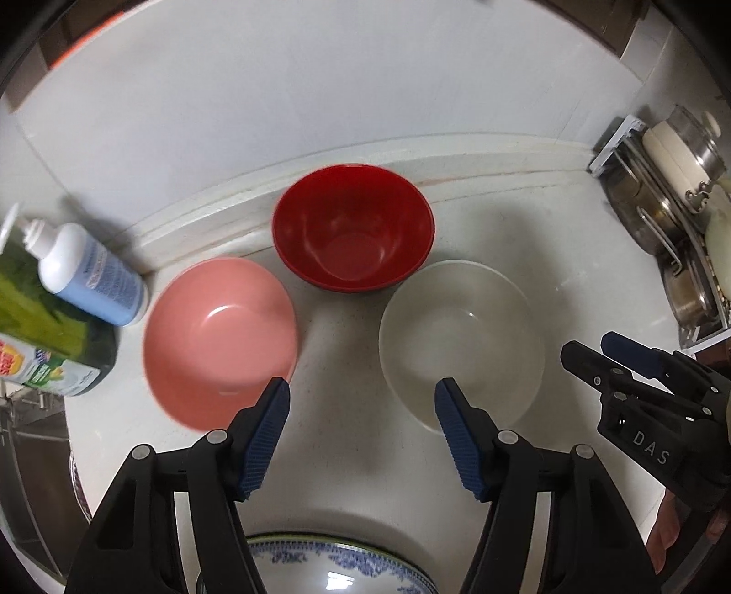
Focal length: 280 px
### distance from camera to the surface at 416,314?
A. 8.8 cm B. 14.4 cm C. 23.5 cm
C

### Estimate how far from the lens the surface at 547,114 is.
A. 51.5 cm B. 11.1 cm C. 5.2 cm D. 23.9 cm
D

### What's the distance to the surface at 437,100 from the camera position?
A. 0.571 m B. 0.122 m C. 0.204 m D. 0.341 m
C

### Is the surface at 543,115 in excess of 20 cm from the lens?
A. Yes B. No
A

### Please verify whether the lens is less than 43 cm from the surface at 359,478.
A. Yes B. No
A

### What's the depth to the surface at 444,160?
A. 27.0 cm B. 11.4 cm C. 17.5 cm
A

